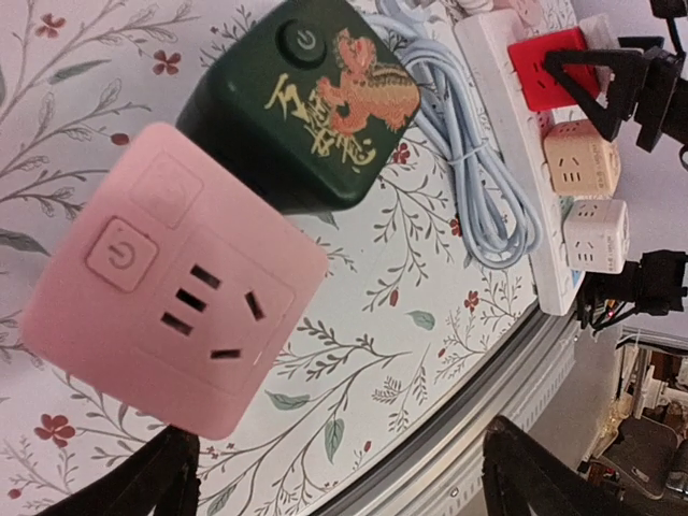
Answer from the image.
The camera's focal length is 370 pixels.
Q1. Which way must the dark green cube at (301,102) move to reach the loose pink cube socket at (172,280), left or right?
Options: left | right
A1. left

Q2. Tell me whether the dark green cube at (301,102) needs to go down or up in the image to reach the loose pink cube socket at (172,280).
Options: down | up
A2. down

